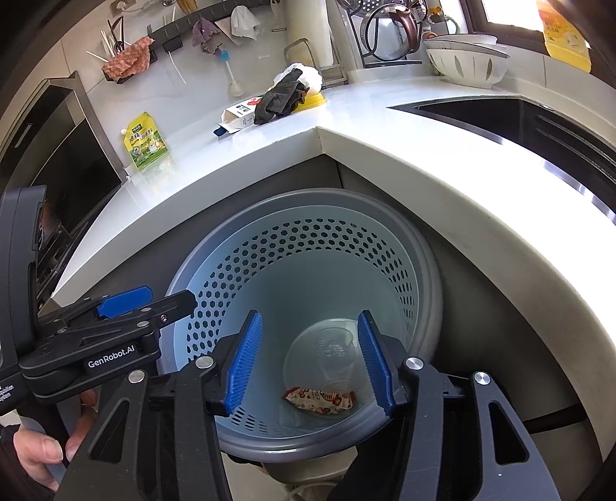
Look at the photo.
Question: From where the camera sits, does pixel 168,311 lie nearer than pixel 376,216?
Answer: Yes.

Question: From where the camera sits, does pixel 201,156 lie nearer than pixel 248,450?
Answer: No.

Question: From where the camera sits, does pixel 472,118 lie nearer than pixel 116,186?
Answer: Yes.

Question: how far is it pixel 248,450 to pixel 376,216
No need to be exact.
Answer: 9 inches.

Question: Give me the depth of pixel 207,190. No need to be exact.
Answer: 10 inches.

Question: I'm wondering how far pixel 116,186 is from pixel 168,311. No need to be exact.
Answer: 29 inches.

